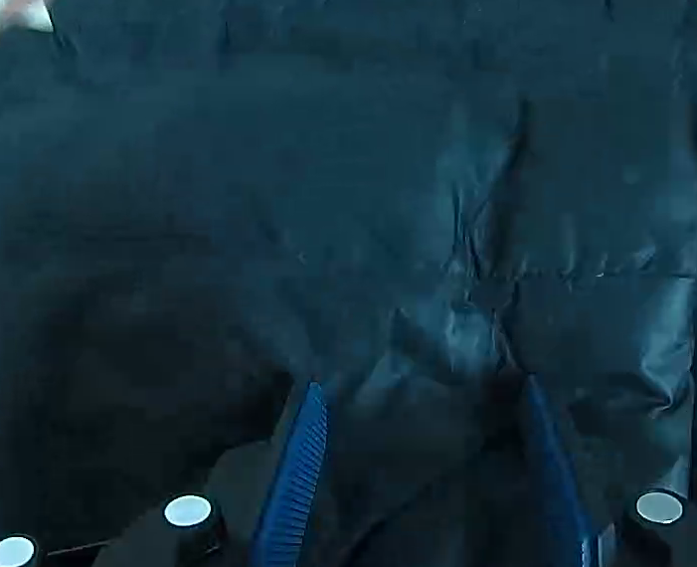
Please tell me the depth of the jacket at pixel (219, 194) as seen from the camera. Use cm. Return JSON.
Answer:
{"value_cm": 17.0}
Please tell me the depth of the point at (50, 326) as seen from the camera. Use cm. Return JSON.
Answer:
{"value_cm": 16.0}
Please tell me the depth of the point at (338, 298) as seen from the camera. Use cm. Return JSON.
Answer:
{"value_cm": 14.4}
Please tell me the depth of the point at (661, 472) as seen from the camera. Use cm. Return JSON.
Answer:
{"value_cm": 10.4}
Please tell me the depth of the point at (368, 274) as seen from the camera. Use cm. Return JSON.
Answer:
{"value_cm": 14.6}
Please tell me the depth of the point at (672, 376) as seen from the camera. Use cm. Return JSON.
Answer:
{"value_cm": 11.3}
